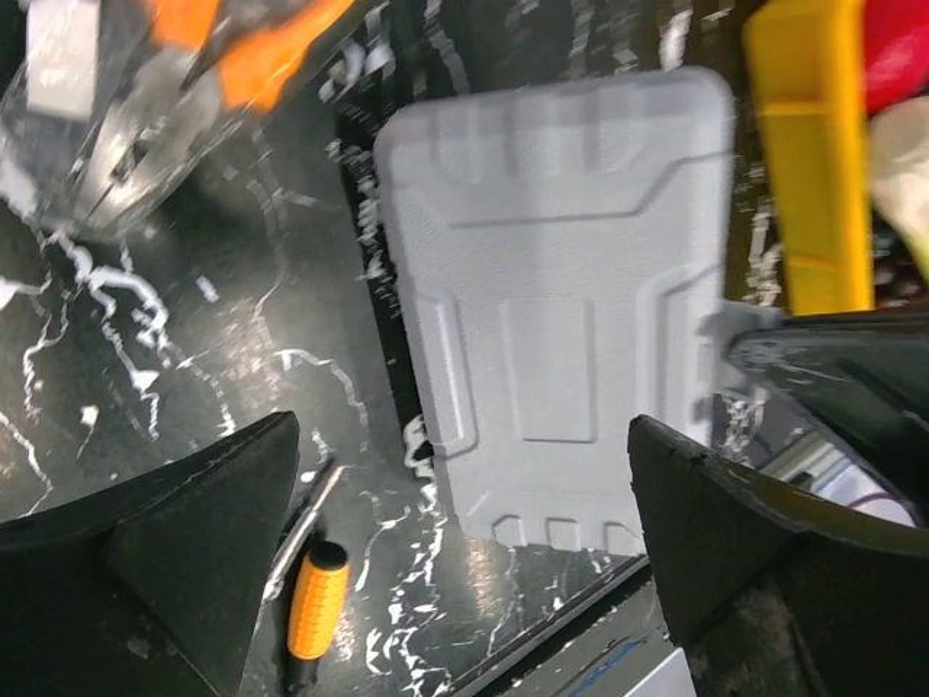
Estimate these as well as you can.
If the grey plastic case at 556,214 marks the destination, how far should the orange-handled black-shafted screwdriver at 317,603 travel left/right, up/down and forward/back as the camera sees it? Use centimeters. Positive means right and down and forward.
Answer: (9.8, -16.0, -6.7)
Is the width of the grey plastic case at 556,214 smaller than 6 centimetres?
Answer: no
